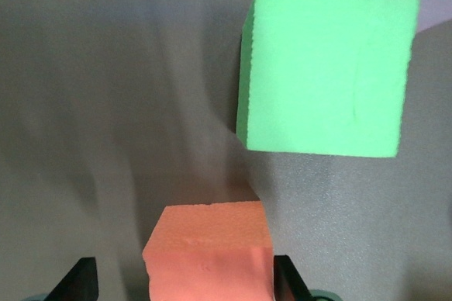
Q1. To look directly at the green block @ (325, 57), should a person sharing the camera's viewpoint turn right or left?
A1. Right.

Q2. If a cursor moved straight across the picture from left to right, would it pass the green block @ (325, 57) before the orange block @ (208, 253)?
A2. No.

